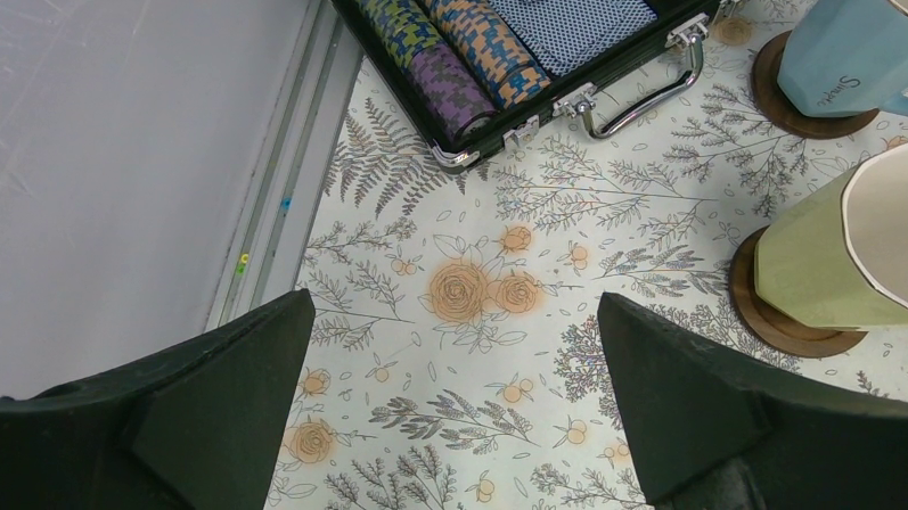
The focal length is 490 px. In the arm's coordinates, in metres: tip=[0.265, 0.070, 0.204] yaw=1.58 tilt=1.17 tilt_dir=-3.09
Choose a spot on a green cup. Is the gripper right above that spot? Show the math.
Green cup: at (849, 251)
Spot straight below the gripper: (486, 352)
Offset right in the picture ≈ 0.166 m
Offset up in the picture ≈ 0.032 m
Picture right, in the arm's axes = (cos(yaw), sin(yaw)) = (cos(1.58), sin(1.58)) = (-0.009, 1.000)
Picture up, in the arm's axes = (-sin(yaw), cos(yaw)) = (-1.000, -0.009)
Move = offset right * picture right + offset up * picture up = 0.166 * (-0.009, 1.000) + 0.032 * (-1.000, -0.009) = (-0.033, 0.166) m
Goal = tip + move = (0.265, 0.070) + (-0.033, 0.166) = (0.232, 0.236) m
Distance to move = sqrt((-0.033)^2 + 0.166^2) = 0.169 m
Lined up (within 0.02 m)? 0.169 >= 0.02, so no
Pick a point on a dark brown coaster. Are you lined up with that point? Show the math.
Dark brown coaster: at (811, 128)
Spot straight below the gripper: (486, 352)
Offset right in the picture ≈ 0.233 m
Offset up in the picture ≈ 0.151 m
Picture right, in the arm's axes = (cos(yaw), sin(yaw)) = (cos(1.58), sin(1.58)) = (-0.009, 1.000)
Picture up, in the arm's axes = (-sin(yaw), cos(yaw)) = (-1.000, -0.009)
Move = offset right * picture right + offset up * picture up = 0.233 * (-0.009, 1.000) + 0.151 * (-1.000, -0.009) = (-0.153, 0.232) m
Goal = tip + move = (0.265, 0.070) + (-0.153, 0.232) = (0.112, 0.302) m
Distance to move = sqrt((-0.153)^2 + 0.232^2) = 0.278 m
Lined up (within 0.02 m)? 0.278 >= 0.02, so no
